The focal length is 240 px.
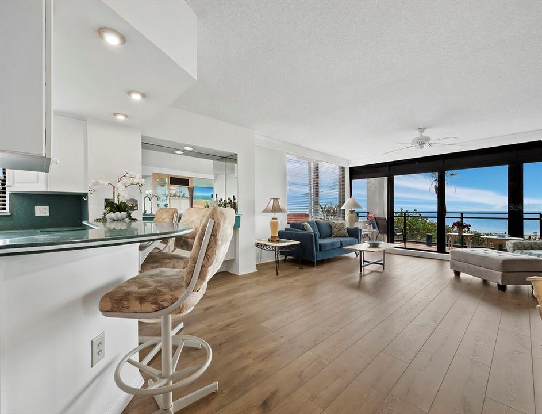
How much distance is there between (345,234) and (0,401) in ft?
18.3

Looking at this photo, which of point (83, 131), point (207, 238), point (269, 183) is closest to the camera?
point (207, 238)

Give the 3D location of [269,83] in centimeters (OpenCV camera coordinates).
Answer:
(-2, -145, 288)

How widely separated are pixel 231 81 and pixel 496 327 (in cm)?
369

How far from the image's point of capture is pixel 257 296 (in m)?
3.08

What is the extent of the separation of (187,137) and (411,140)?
174 inches

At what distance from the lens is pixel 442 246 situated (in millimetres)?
5656

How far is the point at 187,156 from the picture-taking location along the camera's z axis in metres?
4.03

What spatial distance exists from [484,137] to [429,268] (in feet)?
9.46

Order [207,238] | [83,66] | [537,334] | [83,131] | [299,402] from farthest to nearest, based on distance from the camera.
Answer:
[83,131], [537,334], [83,66], [299,402], [207,238]

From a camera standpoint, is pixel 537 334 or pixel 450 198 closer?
pixel 537 334

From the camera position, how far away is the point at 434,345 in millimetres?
1974

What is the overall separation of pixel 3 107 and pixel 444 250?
7.02 m

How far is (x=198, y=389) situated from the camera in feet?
4.91

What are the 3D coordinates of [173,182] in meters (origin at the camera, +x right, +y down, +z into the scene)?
(-1.51, -0.38, 3.79)

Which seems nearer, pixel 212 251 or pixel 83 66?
pixel 212 251

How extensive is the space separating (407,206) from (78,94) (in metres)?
6.93

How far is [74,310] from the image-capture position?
1.07 meters

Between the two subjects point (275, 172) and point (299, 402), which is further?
point (275, 172)

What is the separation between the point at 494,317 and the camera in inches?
98.6

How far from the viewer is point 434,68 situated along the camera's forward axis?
8.27ft

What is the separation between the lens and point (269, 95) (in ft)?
10.4

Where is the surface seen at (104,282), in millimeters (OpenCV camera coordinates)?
(-854, 387, 1251)
